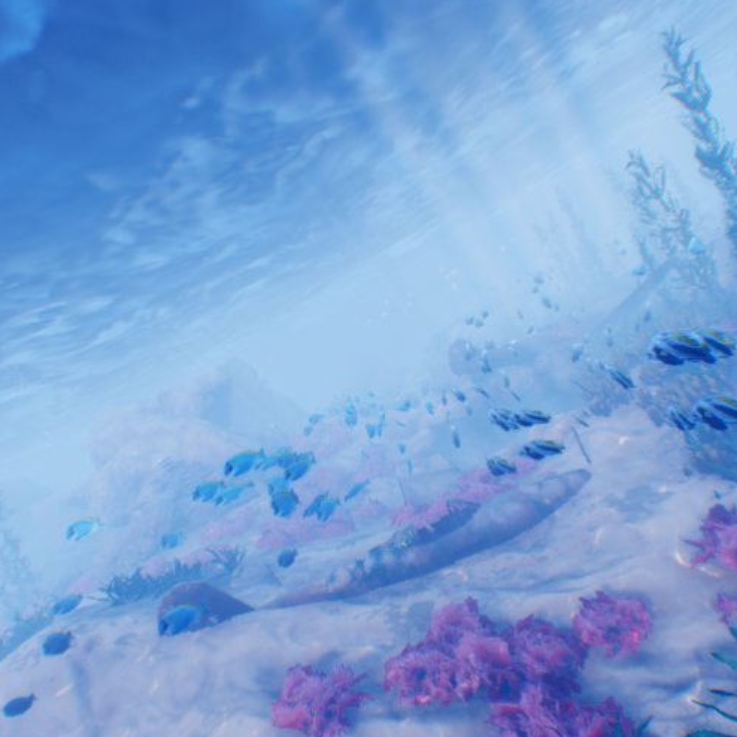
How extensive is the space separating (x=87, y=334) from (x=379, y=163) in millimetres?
16931

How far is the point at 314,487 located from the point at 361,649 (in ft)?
39.7

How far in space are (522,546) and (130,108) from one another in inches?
519

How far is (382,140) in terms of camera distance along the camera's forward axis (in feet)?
66.3

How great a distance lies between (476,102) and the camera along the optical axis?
21.6 metres

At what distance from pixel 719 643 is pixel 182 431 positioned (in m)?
24.5

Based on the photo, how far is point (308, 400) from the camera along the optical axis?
59.8 meters

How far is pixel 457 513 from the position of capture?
36.6 feet

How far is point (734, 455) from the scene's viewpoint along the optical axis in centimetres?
1009

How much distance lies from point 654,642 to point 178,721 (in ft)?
24.8

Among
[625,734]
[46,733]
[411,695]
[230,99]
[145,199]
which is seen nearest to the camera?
[625,734]

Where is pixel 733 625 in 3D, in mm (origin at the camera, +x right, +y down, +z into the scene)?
(4737, 3355, 6315)

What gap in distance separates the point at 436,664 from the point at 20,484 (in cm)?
4738

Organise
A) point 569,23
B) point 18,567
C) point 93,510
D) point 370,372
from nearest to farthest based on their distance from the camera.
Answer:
point 569,23 < point 18,567 < point 93,510 < point 370,372

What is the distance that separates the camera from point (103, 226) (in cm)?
1493

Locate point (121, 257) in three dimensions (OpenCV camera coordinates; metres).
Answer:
(-9.29, -4.16, 17.69)

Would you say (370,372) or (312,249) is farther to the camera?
(370,372)

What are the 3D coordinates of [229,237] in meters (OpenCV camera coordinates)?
(-6.36, -5.90, 21.54)

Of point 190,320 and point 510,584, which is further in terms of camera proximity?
point 190,320

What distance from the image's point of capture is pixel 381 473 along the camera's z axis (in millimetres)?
21917

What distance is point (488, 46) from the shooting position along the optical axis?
17.2 metres

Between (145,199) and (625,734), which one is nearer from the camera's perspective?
(625,734)

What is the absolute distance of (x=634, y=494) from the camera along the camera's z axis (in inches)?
407
